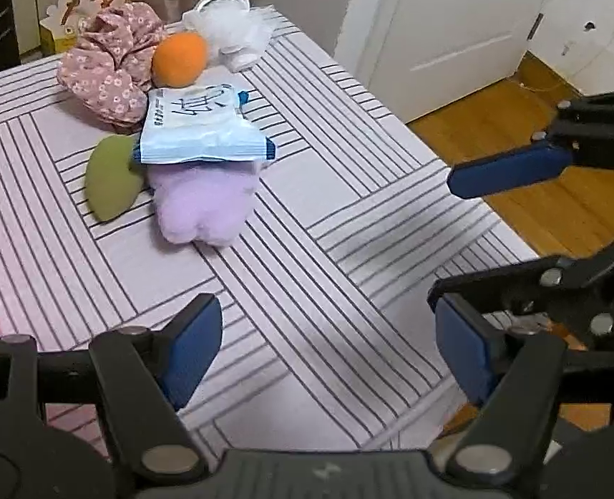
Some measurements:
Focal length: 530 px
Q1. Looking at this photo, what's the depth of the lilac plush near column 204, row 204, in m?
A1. about 0.305 m

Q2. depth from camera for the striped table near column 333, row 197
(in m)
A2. about 0.387 m

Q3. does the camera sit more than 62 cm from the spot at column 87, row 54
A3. no

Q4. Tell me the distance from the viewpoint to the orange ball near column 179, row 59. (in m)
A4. about 0.371 m

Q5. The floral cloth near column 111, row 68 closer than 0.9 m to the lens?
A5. yes

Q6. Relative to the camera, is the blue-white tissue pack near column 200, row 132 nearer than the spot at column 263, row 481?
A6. no

